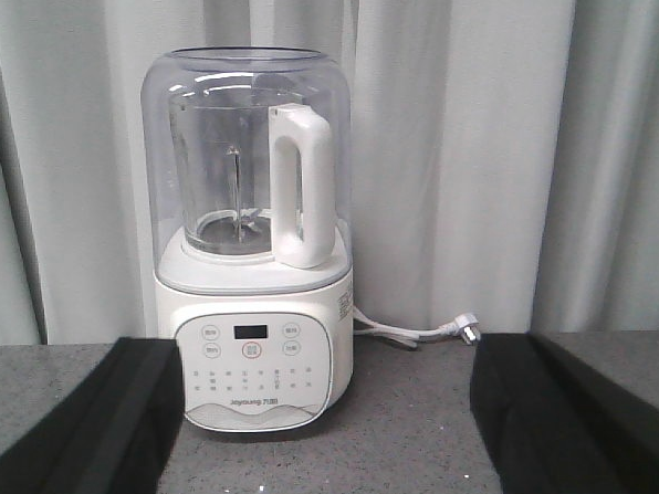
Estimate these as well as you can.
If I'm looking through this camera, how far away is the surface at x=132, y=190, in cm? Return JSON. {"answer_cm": 66}
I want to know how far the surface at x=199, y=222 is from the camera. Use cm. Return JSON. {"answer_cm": 57}
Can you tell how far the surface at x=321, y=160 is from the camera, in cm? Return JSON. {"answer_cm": 48}
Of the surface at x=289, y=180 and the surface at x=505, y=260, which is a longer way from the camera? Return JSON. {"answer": "surface at x=505, y=260"}
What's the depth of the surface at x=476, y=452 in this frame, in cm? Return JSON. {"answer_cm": 54}
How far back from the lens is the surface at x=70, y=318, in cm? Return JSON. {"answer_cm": 70}
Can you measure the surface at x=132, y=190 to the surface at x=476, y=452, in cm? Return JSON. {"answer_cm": 48}
